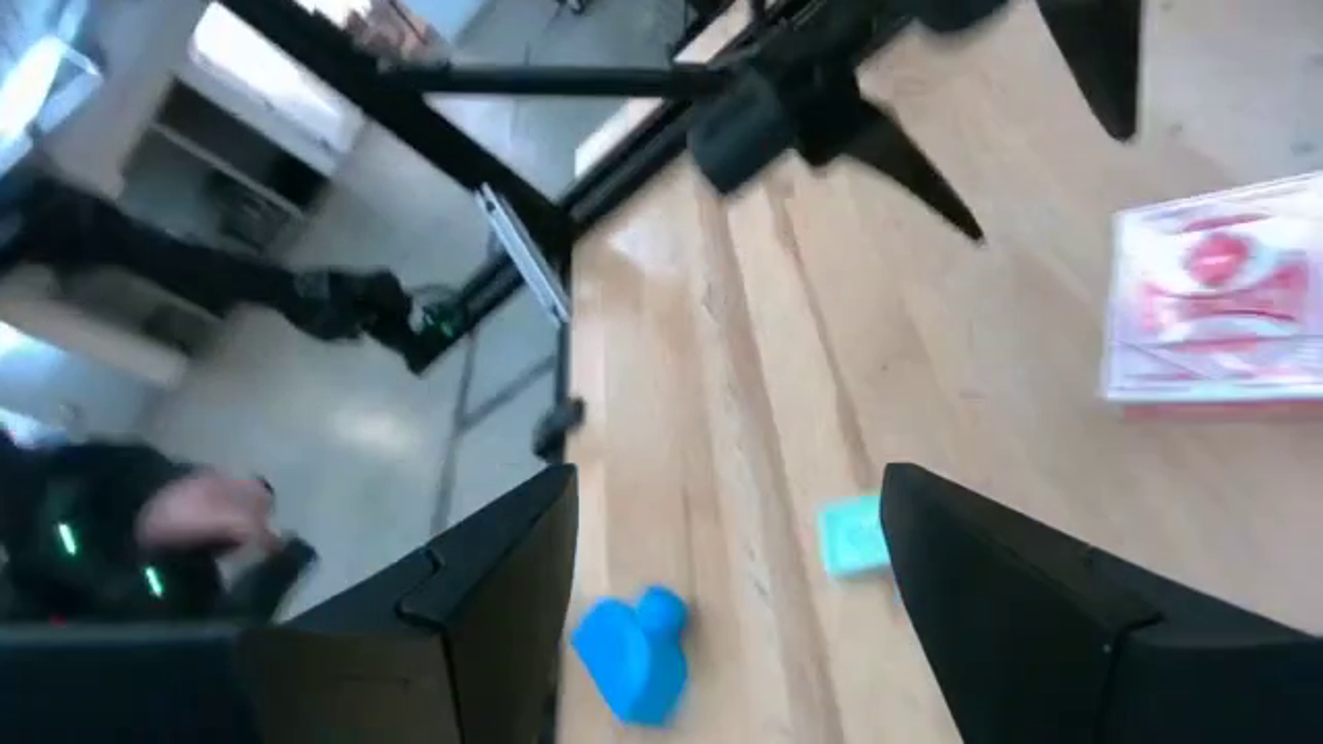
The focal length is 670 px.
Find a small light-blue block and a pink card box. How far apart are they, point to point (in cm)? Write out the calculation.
Small light-blue block: pixel (852, 540), depth ≈ 30.6 cm
Pink card box: pixel (1214, 306), depth ≈ 24.4 cm
Gap in the image plane ≈ 15.4 cm
Depth gap = 30.6 - 24.4 = 6.2 cm
Distance = sqrt(gap in the image plane^2 + depth gap^2) = sqrt(15.4^2 + 6.2^2) = 16.6 cm
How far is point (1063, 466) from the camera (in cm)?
27.1
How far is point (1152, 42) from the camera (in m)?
0.34
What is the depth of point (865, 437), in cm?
34.4
